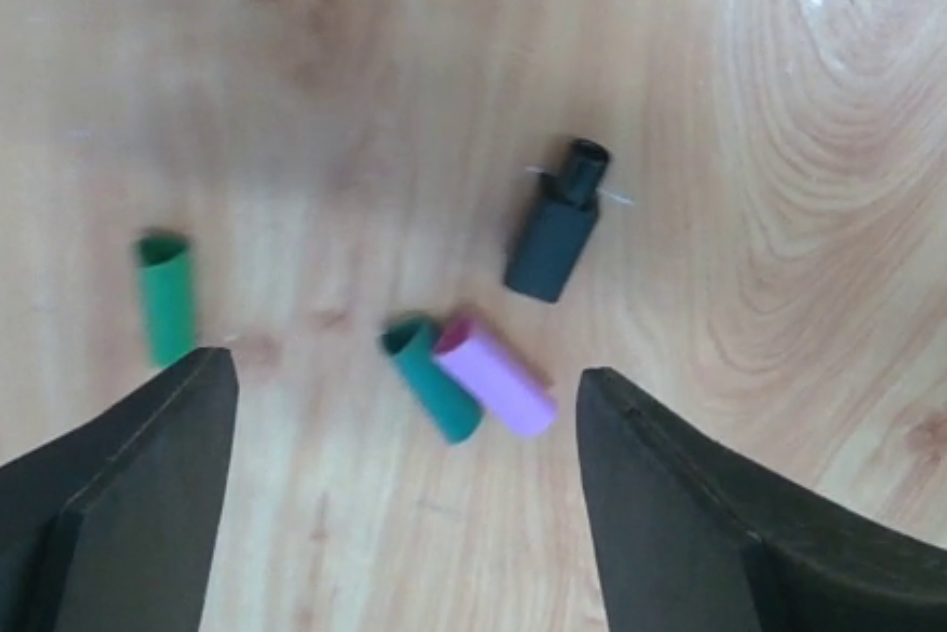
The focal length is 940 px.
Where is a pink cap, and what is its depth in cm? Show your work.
Pixel: (473, 356)
Endpoints: (444, 327), (545, 428)
Span in the image = √((545 - 444)² + (428 - 327)²) = 143 px
Actual span ≈ 3.3 cm
Depth = focal length × actual span / span in the image = 940 × 3.3 / 143 = 21.7 cm
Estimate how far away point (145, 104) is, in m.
0.193
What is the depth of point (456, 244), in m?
0.202
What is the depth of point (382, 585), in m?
0.268
